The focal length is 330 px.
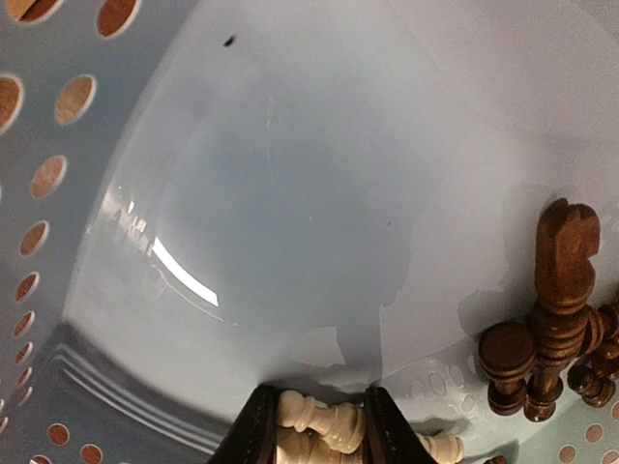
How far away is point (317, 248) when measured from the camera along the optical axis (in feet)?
0.233

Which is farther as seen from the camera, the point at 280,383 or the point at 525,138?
the point at 280,383

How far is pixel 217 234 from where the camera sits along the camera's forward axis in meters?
0.069

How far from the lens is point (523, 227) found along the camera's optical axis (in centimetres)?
7.0

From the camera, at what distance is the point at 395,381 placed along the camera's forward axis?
8.9 centimetres

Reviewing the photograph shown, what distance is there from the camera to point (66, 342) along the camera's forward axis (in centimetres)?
8.4

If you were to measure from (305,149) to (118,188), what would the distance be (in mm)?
43

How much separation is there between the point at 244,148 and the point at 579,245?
0.084m

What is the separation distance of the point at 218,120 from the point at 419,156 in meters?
0.041

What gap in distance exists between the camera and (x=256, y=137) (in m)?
0.061

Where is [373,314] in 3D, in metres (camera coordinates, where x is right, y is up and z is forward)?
(0.015, -0.021, 0.079)

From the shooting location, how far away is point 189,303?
7.7 centimetres

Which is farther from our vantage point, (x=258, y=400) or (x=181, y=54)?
(x=258, y=400)

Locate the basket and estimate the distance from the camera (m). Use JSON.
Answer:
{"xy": [242, 193], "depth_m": 0.066}

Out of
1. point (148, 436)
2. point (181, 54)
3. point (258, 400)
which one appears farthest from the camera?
point (148, 436)

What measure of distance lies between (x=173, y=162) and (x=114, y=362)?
71 mm

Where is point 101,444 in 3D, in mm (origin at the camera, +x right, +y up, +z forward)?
(-82, -82, 89)

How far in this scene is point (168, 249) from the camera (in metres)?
0.071
